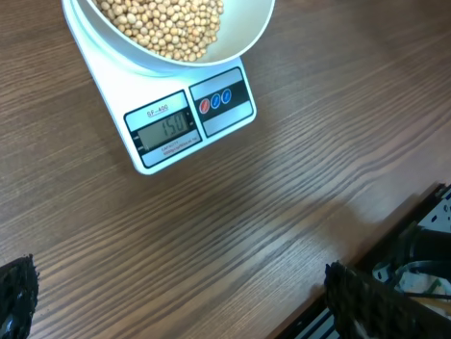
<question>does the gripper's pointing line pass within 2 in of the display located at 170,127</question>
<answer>yep</answer>
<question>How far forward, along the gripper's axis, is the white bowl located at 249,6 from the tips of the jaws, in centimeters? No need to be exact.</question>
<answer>23 cm</answer>
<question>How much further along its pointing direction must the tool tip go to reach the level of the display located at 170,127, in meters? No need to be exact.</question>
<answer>0.22 m</answer>
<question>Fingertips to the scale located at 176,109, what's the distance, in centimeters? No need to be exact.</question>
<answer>23 cm</answer>
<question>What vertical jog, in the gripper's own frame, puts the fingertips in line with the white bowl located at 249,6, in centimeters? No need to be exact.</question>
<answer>up: 8 cm</answer>
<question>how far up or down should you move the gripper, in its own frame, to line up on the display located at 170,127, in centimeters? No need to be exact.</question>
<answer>down: 3 cm</answer>
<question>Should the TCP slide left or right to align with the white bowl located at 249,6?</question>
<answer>right</answer>
